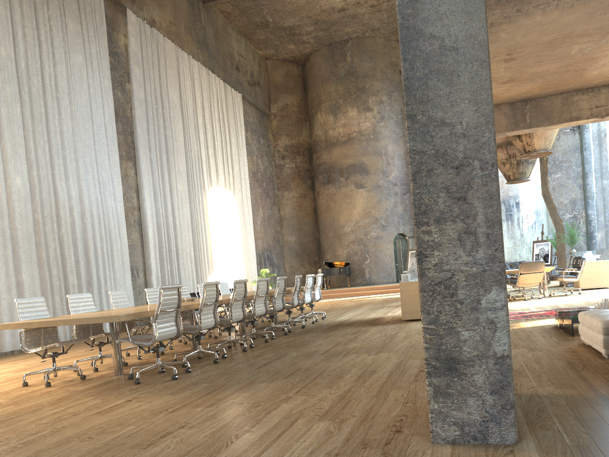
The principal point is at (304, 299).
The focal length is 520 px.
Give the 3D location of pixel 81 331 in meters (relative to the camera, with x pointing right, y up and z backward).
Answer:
(-2.96, -0.42, -6.95)

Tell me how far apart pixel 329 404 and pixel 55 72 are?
1102 cm

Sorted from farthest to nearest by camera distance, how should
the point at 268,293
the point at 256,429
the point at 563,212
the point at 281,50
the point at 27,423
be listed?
the point at 281,50 → the point at 563,212 → the point at 268,293 → the point at 27,423 → the point at 256,429

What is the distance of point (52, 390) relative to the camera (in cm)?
566

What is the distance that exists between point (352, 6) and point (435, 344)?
71.0ft

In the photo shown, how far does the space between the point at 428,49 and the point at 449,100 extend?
29 cm

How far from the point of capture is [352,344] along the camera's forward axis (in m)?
7.17

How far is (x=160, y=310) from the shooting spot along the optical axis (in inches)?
219

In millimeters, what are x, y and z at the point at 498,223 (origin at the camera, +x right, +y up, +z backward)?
(999, 391, -2697)

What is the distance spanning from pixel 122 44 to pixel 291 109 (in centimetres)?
1246

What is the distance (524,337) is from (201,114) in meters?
14.8

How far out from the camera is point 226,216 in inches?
758

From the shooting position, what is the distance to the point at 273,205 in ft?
80.8

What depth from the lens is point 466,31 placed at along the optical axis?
268 centimetres

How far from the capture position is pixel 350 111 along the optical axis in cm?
2392

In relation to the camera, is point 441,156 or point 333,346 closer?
point 441,156

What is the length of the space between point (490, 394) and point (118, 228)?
39.5 ft

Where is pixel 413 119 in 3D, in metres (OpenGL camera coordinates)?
(0.58, 0.96, -2.79)

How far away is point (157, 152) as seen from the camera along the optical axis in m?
15.1

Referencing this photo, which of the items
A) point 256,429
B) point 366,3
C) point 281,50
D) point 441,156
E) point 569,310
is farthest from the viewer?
point 281,50

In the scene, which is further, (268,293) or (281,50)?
(281,50)

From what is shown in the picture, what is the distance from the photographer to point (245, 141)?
21555 mm

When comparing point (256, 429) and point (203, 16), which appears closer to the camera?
point (256, 429)
